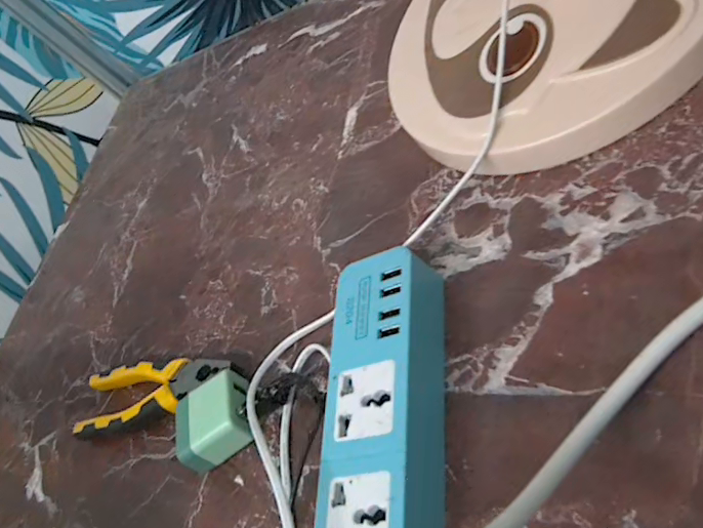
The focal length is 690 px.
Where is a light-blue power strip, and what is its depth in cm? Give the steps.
Pixel: (385, 438)
Opposite edges: (324, 425), (444, 437)
Size in pixels = √((444 - 324)² + (437 - 425)²) = 121 px
Actual size ≈ 5.7 cm
Distance = focal length × actual size / size in pixels = 690 × 5.7 / 121 = 32.5 cm
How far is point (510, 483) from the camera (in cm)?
29.3
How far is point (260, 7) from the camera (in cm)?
75.1
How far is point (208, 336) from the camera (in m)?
0.507
